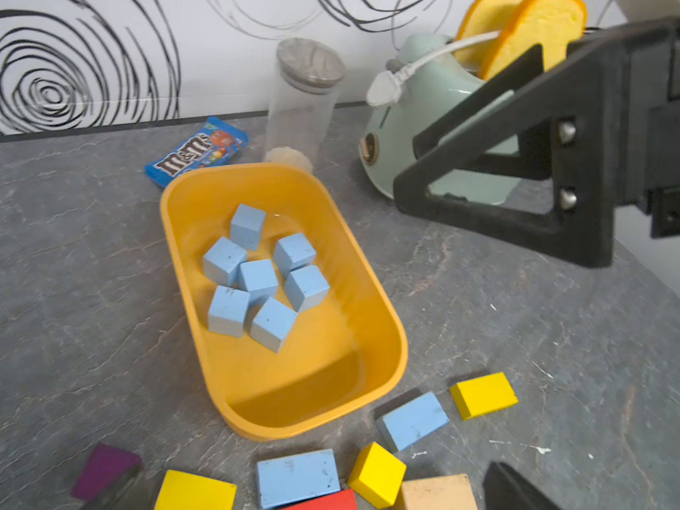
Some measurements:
Answer right or left: which side of the yellow tray @ (338, 364) is the gripper on in the image?
left
Would the blue candy packet have to shift to the right or to the left to be centred horizontally in the shot?
right
Determine whether the light-blue block @ (296, 478) lies to the right or left of the gripper in image coordinates.
left
The light-blue block @ (296, 478) stays where it is. Does the blue candy packet need to move up or down in the image to get there?
down
